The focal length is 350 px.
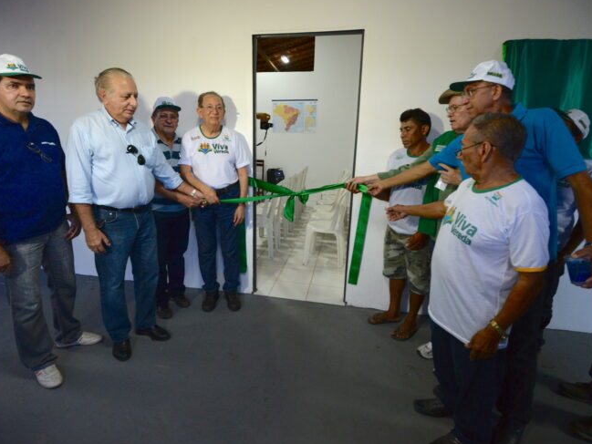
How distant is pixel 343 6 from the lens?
2.65 m

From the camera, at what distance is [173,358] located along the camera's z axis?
7.67 ft

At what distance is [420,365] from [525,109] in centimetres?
168

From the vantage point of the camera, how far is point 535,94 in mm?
2546

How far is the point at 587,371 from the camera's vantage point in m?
2.41

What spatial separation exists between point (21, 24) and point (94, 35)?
31.8 inches

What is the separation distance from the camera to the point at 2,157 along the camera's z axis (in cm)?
175

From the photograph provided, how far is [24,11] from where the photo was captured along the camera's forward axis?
3.15 meters

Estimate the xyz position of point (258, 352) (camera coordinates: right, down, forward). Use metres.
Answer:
(-0.27, 0.93, 2.45)

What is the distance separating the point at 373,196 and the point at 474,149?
4.45 ft

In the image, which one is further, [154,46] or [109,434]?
[154,46]

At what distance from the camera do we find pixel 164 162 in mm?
2362

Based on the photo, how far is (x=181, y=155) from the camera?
2.81 m

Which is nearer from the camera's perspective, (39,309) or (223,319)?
(39,309)

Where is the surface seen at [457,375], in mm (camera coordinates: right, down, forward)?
(721, 686, 1588)

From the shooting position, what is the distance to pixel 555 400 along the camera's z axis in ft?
6.97

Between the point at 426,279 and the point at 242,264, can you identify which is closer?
the point at 426,279

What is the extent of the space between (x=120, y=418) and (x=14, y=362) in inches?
40.4

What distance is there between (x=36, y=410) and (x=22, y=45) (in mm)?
3301

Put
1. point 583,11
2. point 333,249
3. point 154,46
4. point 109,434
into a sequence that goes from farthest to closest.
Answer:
point 333,249 → point 154,46 → point 583,11 → point 109,434

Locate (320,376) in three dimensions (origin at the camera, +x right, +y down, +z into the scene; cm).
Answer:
(16, 99, 223)

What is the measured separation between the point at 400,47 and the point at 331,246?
9.02 ft

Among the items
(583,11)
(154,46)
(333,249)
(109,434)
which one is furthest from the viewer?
(333,249)
